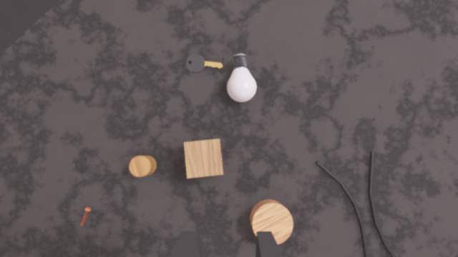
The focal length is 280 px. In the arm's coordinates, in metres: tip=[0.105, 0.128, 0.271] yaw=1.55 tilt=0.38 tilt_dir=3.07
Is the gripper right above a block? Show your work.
Block: pixel (203, 158)
Spot straight below the gripper: (224, 192)
Error right in the image ≈ -0.023 m
Error up in the image ≈ 0.041 m
Image right, in the arm's axes = (cos(yaw), sin(yaw)) = (cos(1.55), sin(1.55)) = (0.021, 1.000)
Image up, in the arm's axes = (-sin(yaw), cos(yaw)) = (-1.000, 0.021)
Move = error right * image right + error up * image up = -0.023 * (0.021, 1.000) + 0.041 * (-1.000, 0.021) = (-0.041, -0.022) m
Target = tip + move = (0.105, 0.128) + (-0.041, -0.022) = (0.064, 0.106) m
Length of the move = sqrt((-0.041)^2 + (-0.022)^2) = 0.047 m
Lined up (within 0.02 m)? 0.047 >= 0.02, so no
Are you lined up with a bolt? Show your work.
Bolt: pixel (85, 215)
Spot straight below the gripper: (224, 192)
Error right in the image ≈ -0.158 m
Error up in the image ≈ -0.027 m
Image right, in the arm's axes = (cos(yaw), sin(yaw)) = (cos(1.55), sin(1.55)) = (0.021, 1.000)
Image up, in the arm's axes = (-sin(yaw), cos(yaw)) = (-1.000, 0.021)
Move = error right * image right + error up * image up = -0.158 * (0.021, 1.000) + (-0.027) * (-1.000, 0.021) = (0.024, -0.159) m
Target = tip + move = (0.105, 0.128) + (0.024, -0.159) = (0.129, -0.031) m
Length of the move = sqrt(0.024^2 + (-0.159)^2) = 0.161 m
Lined up (within 0.02 m)? 0.161 >= 0.02, so no
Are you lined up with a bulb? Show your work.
Bulb: pixel (241, 81)
Spot straight below the gripper: (224, 192)
Error right in the image ≈ 0.017 m
Error up in the image ≈ 0.126 m
Image right, in the arm's axes = (cos(yaw), sin(yaw)) = (cos(1.55), sin(1.55)) = (0.021, 1.000)
Image up, in the arm's axes = (-sin(yaw), cos(yaw)) = (-1.000, 0.021)
Move = error right * image right + error up * image up = 0.017 * (0.021, 1.000) + 0.126 * (-1.000, 0.021) = (-0.126, 0.020) m
Target = tip + move = (0.105, 0.128) + (-0.126, 0.020) = (-0.021, 0.148) m
Length of the move = sqrt((-0.126)^2 + 0.020^2) = 0.128 m
Lined up (within 0.02 m)? 0.128 >= 0.02, so no
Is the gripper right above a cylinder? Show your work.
Cylinder: pixel (272, 219)
Spot straight below the gripper: (224, 192)
Error right in the image ≈ 0.053 m
Error up in the image ≈ -0.025 m
Image right, in the arm's axes = (cos(yaw), sin(yaw)) = (cos(1.55), sin(1.55)) = (0.021, 1.000)
Image up, in the arm's axes = (-sin(yaw), cos(yaw)) = (-1.000, 0.021)
Move = error right * image right + error up * image up = 0.053 * (0.021, 1.000) + (-0.025) * (-1.000, 0.021) = (0.026, 0.052) m
Target = tip + move = (0.105, 0.128) + (0.026, 0.052) = (0.131, 0.180) m
Length of the move = sqrt(0.026^2 + 0.052^2) = 0.058 m
Lined up (within 0.02 m)? 0.058 >= 0.02, so no
